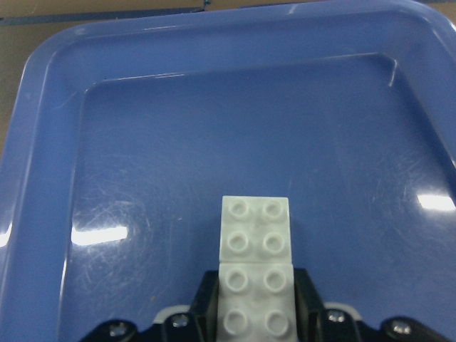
Measured across, the block at (255, 222) comes to 3.1 cm.
